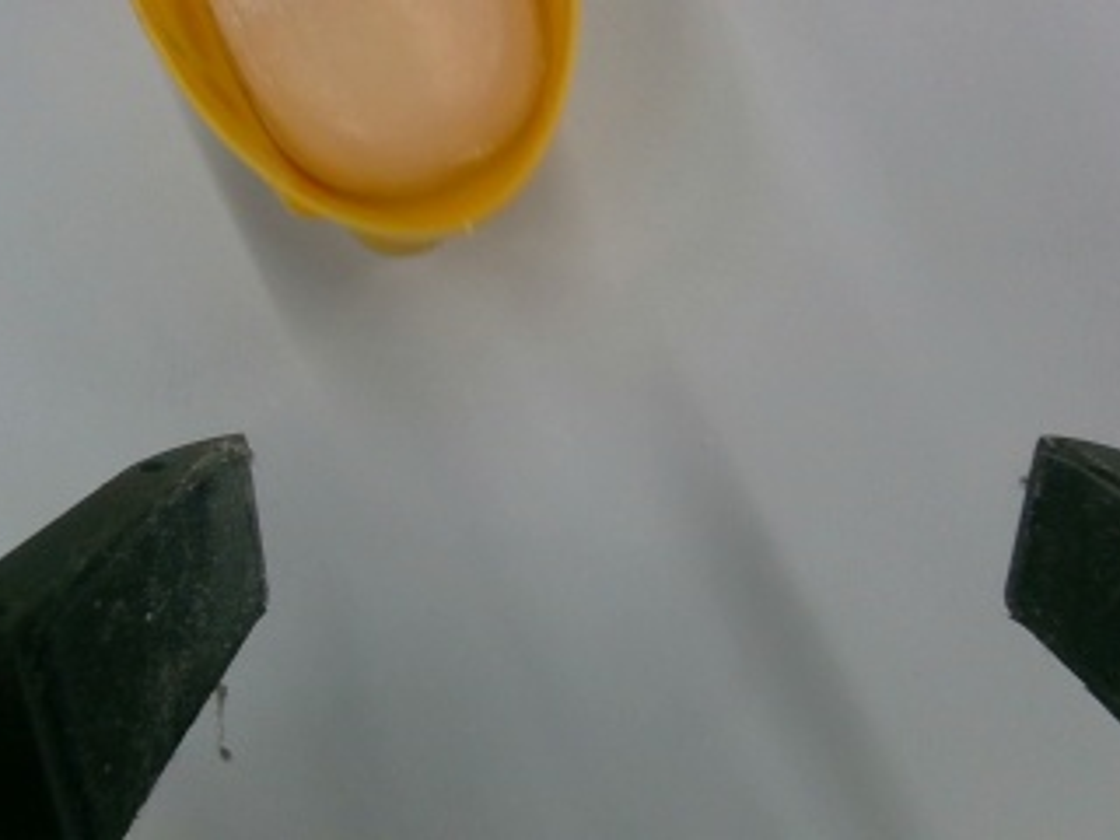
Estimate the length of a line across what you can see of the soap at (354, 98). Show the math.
Physical size ≈ 4.9 cm
Endpoints: (253, 98), (533, 98)
Size in the image = 533 - 253 = 280 px
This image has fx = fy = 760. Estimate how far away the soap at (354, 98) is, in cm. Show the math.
Distance = focal length * physical size / size in the image = 760 * 4.9 / 280 = 13.3 cm
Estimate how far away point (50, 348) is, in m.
0.177
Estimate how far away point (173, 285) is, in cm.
17.7
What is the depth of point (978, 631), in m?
0.161
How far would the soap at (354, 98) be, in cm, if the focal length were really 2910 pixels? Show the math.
Distance = focal length * physical size / size in the image = 2910 * 4.9 / 280 = 50.9 cm
